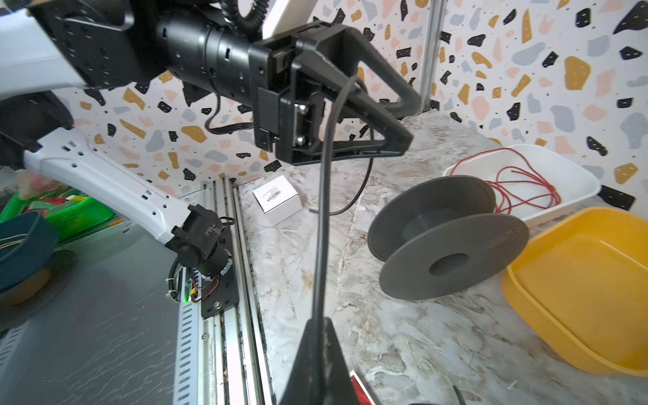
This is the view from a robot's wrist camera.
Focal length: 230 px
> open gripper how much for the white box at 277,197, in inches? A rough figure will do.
4 in
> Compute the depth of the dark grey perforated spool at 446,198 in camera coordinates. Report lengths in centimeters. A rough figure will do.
32 cm
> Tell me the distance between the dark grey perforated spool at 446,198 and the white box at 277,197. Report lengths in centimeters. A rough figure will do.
36 cm
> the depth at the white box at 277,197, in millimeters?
547 mm
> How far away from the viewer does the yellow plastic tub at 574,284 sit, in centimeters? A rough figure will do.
36 cm
